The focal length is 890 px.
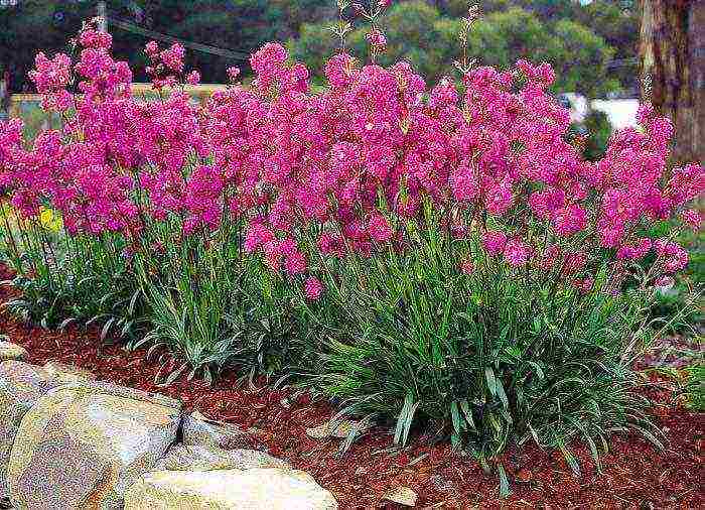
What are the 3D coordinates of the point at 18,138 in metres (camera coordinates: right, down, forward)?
(-1.77, -0.62, 4.70)

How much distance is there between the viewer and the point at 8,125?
4777 mm

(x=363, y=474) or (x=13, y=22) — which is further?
(x=13, y=22)

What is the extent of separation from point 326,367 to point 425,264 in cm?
69

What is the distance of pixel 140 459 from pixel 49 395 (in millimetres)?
717

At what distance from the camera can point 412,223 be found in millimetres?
3482

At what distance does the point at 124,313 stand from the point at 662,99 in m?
4.64

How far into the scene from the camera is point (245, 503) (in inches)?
110

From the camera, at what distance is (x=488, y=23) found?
19.9 m

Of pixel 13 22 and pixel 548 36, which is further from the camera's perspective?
pixel 13 22

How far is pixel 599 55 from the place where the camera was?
2031cm

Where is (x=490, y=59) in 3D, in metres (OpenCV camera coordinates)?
(3.05, -4.29, 19.52)

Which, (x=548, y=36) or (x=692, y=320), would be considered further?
(x=548, y=36)

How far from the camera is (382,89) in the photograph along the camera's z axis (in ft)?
10.5

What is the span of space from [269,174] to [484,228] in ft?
2.79

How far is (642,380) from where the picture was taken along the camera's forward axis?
3840mm

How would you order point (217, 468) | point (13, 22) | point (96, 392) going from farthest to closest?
point (13, 22) → point (96, 392) → point (217, 468)

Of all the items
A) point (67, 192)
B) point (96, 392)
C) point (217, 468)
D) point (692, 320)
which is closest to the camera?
point (217, 468)

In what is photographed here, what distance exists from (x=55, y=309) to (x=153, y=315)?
2.62 feet

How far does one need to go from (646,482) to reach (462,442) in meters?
0.67

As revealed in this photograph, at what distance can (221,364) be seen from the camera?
13.8 ft

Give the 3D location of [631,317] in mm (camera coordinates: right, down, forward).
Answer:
(1113, 251, 3533)

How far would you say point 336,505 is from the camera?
2939 millimetres
